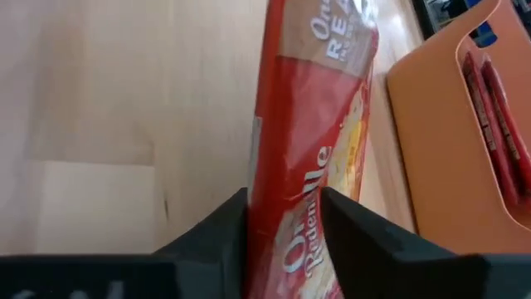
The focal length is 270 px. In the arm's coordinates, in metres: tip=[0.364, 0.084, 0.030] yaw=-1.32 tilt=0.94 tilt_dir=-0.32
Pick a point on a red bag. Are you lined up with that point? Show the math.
Red bag: pixel (321, 32)
Where the gripper would land if lowered vertically: (289, 196)
Offset right in the picture ≈ -0.022 m, ignoring height (the point only appears right of the landing spot because of the viewpoint)
Offset up in the picture ≈ 0.040 m
Picture right, in the arm's axes = (cos(yaw), sin(yaw)) = (cos(-1.32), sin(-1.32)) = (0.248, -0.969)
Picture up, in the arm's axes = (-sin(yaw), cos(yaw)) = (0.969, 0.248)
Move = offset right * picture right + offset up * picture up = -0.022 * (0.248, -0.969) + 0.040 * (0.969, 0.248) = (0.033, 0.031) m
Target = tip + move = (0.364, 0.084) + (0.033, 0.031) = (0.397, 0.115) m
Distance to move = sqrt(0.033^2 + 0.031^2) = 0.045 m
Lined up (within 0.02 m)? 0.045 >= 0.02, so no
